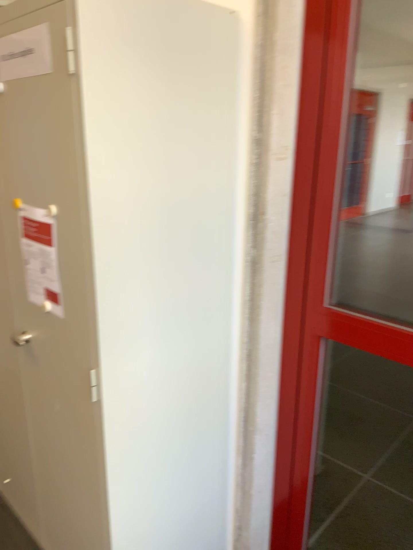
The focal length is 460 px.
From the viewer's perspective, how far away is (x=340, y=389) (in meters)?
2.94

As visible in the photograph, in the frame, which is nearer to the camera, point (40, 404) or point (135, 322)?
point (135, 322)

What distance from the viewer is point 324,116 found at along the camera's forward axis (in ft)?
4.05

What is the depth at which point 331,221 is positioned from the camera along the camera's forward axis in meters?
1.30

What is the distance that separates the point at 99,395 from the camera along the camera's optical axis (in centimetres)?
123

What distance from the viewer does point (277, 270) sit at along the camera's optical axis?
1.42m

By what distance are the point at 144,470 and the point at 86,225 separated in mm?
777

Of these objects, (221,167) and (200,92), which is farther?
(221,167)

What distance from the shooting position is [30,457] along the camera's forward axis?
5.69 ft

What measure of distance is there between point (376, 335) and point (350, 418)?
1586 millimetres

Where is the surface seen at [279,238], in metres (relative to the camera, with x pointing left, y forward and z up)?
(-0.23, 1.40, 0.09)

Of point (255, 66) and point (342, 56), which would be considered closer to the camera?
point (342, 56)

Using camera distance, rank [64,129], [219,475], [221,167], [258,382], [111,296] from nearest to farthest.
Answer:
[64,129]
[111,296]
[221,167]
[258,382]
[219,475]

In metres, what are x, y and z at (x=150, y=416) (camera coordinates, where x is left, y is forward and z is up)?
(0.16, 1.35, -0.44)

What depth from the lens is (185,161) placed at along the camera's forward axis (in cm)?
121

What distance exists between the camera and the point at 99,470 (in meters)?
1.37

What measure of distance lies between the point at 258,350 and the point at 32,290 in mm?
729

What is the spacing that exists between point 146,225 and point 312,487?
1.62 m

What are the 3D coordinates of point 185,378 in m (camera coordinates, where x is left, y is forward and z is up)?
(0.06, 1.42, -0.34)

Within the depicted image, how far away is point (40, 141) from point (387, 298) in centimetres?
411

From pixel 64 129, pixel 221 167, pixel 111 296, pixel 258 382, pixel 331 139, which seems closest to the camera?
pixel 64 129

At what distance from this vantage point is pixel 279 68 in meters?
1.27

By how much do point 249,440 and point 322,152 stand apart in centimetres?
98
